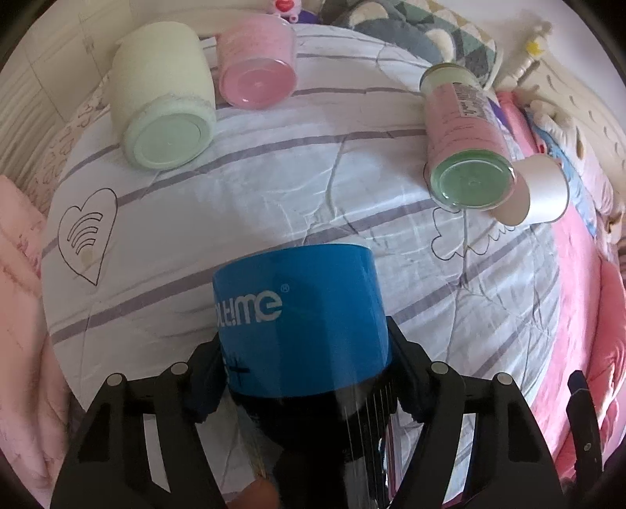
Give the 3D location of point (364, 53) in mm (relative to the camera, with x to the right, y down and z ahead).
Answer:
(70, -250, 211)

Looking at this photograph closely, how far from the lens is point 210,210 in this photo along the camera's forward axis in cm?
12.8

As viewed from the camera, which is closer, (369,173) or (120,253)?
(120,253)

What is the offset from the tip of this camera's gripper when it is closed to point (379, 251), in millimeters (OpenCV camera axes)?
(43, -38, 8)

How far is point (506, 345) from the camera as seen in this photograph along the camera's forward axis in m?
0.132

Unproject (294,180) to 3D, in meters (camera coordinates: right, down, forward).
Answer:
(-0.008, -0.047, 0.143)

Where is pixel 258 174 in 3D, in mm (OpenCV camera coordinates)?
(-30, -51, 140)

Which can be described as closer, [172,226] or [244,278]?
[244,278]

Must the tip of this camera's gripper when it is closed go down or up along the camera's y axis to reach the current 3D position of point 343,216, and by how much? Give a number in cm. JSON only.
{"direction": "up", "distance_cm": 5.9}

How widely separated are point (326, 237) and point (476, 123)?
0.130 metres

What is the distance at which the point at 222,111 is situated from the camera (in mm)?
150

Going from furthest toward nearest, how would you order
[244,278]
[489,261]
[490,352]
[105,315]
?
[489,261] > [490,352] > [105,315] > [244,278]

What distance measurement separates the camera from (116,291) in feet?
0.348

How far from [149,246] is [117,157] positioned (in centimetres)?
8.7

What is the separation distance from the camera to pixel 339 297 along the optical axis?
66 millimetres

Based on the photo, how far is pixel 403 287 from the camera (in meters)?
0.135

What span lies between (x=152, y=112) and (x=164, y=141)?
2.4cm

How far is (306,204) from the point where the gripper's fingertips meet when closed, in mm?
67

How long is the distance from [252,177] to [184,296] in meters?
0.080

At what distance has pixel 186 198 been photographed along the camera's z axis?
5.04 inches

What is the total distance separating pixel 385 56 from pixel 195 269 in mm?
327

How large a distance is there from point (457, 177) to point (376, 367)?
13.6cm

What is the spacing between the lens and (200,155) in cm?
13.7

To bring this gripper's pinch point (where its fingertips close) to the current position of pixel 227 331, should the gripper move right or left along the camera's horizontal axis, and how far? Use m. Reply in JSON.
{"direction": "left", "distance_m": 0.026}

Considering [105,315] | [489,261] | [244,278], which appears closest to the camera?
[244,278]

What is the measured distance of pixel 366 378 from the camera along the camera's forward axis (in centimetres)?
6.2

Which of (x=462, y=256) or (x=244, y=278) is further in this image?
(x=462, y=256)
